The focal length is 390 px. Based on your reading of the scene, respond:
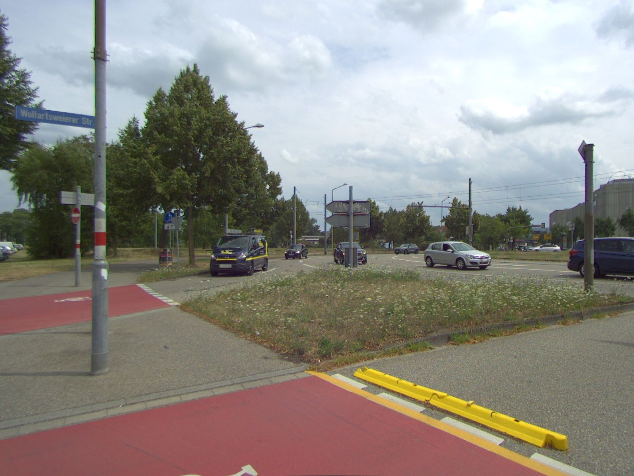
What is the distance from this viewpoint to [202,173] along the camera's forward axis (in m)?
23.2

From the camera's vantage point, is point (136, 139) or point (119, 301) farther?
point (136, 139)

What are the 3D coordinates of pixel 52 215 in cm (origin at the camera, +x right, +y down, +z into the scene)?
(-2533, -201, 3887)

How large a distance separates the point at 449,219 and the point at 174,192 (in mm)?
63104

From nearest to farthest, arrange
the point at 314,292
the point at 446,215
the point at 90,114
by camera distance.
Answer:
the point at 90,114
the point at 314,292
the point at 446,215

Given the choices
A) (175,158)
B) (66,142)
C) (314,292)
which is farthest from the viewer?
(66,142)

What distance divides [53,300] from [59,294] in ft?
4.50

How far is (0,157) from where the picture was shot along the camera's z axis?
17964mm

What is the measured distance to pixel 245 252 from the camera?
751 inches

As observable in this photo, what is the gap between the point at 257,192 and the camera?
136ft

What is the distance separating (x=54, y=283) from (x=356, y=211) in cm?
1115

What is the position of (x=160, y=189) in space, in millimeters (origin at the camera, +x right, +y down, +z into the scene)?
(-8040, -2377, 20610)

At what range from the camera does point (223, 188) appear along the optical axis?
23212 millimetres

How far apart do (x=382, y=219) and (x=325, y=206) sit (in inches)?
2062

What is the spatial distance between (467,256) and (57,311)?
17.7 m

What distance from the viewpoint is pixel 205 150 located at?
2316 cm

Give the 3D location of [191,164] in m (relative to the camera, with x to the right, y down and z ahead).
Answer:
(-7.44, -4.19, 23.77)

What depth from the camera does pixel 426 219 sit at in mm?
74061

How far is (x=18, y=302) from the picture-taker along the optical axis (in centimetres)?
1013

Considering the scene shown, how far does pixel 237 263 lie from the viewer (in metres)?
18.7

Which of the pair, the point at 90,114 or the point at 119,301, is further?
the point at 119,301

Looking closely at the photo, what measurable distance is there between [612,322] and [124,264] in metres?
24.4
